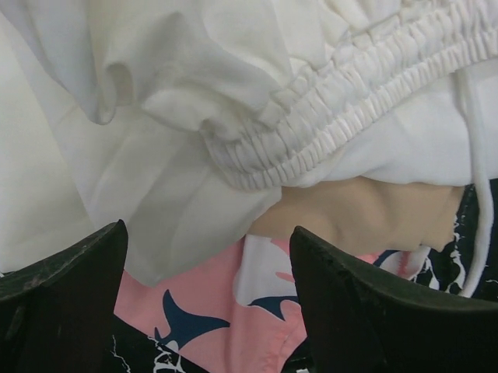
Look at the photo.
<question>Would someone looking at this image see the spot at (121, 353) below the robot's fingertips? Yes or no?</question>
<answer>Yes.</answer>
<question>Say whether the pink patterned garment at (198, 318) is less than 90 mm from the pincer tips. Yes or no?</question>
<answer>No.</answer>
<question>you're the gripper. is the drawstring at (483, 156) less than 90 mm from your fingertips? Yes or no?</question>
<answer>No.</answer>
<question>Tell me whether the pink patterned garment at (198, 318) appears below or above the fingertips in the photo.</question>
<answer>Below.</answer>
